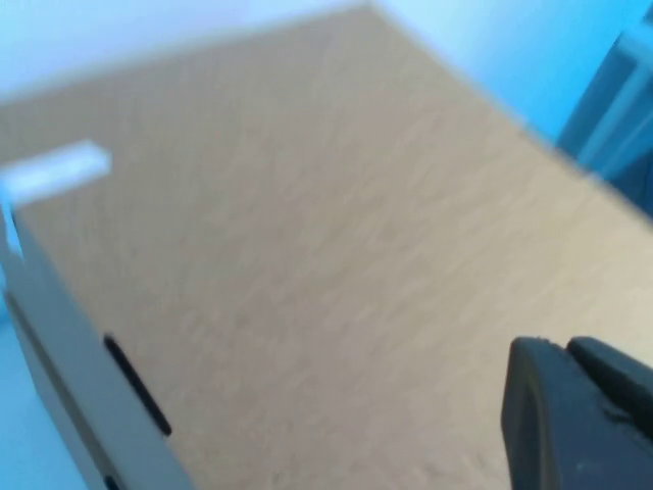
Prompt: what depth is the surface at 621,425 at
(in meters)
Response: Approximately 0.085 m

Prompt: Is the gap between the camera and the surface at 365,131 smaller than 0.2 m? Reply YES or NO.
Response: NO

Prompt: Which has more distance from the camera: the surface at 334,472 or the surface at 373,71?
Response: The surface at 373,71

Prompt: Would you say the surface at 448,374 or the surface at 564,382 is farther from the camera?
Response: The surface at 448,374

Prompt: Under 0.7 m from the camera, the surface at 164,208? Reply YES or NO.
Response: YES

